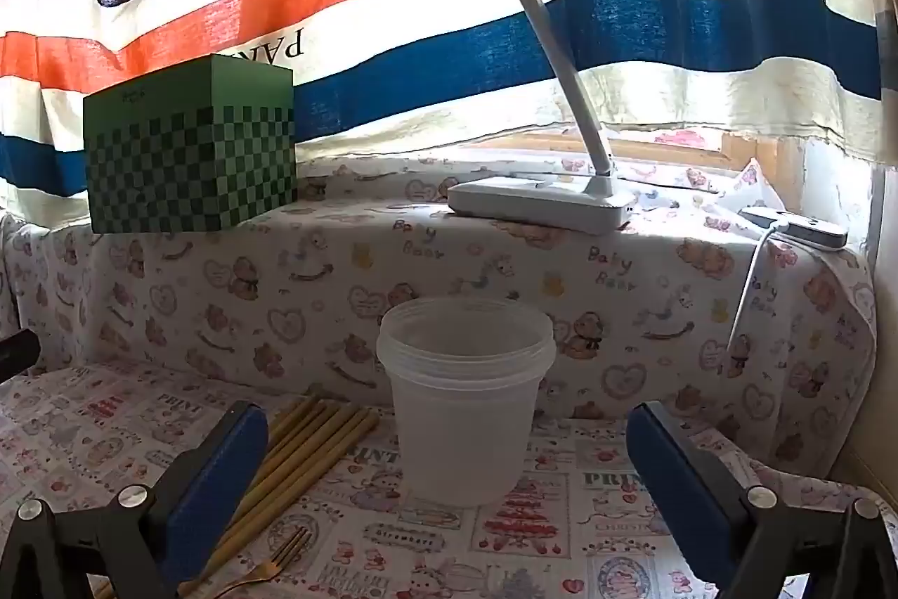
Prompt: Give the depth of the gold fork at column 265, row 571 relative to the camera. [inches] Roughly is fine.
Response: 7 inches

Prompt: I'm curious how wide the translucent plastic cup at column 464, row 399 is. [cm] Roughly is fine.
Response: 8 centimetres

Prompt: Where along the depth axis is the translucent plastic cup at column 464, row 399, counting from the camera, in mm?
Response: 198 millimetres

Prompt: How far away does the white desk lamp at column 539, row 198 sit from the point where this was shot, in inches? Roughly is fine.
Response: 11 inches

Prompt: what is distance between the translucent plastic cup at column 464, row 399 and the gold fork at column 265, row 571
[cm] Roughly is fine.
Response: 14 centimetres

